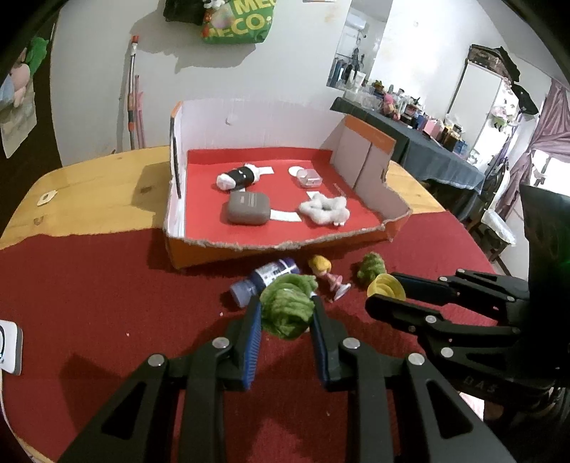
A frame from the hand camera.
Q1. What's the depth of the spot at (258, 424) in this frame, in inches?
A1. 4.6 inches from the camera.

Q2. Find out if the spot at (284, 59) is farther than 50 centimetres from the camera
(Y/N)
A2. Y

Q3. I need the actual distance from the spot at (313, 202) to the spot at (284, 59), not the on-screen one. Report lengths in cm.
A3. Approximately 118.5 centimetres.

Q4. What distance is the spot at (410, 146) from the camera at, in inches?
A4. 30.3 inches from the camera.

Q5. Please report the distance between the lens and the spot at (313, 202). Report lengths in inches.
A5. Somewhere near 10.8 inches.

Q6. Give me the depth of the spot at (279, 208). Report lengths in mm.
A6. Around 274 millimetres.

